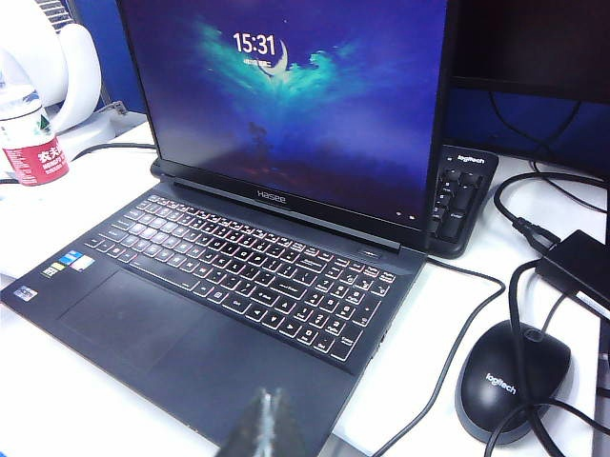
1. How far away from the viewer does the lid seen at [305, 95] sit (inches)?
15.6
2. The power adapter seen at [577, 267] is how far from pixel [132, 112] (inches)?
33.7
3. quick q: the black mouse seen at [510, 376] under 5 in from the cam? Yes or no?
No
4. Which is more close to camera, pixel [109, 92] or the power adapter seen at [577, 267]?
power adapter seen at [577, 267]
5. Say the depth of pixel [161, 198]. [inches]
21.5
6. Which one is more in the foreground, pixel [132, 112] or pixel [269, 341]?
pixel [269, 341]
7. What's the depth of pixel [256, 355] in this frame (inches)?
13.8
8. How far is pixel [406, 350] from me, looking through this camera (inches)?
14.1
